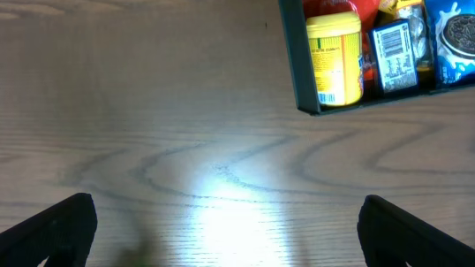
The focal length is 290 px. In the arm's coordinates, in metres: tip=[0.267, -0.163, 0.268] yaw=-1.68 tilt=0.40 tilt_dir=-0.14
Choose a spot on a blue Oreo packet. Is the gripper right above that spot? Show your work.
Blue Oreo packet: at (453, 2)
Where the gripper would land: (221, 121)
Offset right in the picture ≈ 0.227 m
Offset up in the picture ≈ 0.129 m
Picture right, in the arm's axes = (cos(yaw), sin(yaw)) = (cos(-1.68), sin(-1.68)) = (-0.109, -0.994)
Picture up, in the arm's axes = (-sin(yaw), cos(yaw)) = (0.994, -0.109)
Move = offset right * picture right + offset up * picture up = 0.227 * (-0.109, -0.994) + 0.129 * (0.994, -0.109) = (0.103, -0.240) m
Target = tip + move = (0.267, -0.163) + (0.103, -0.240) = (0.370, -0.403) m
Distance to move = sqrt(0.103^2 + (-0.240)^2) = 0.261 m
Lined up (within 0.02 m)? 0.261 >= 0.02, so no
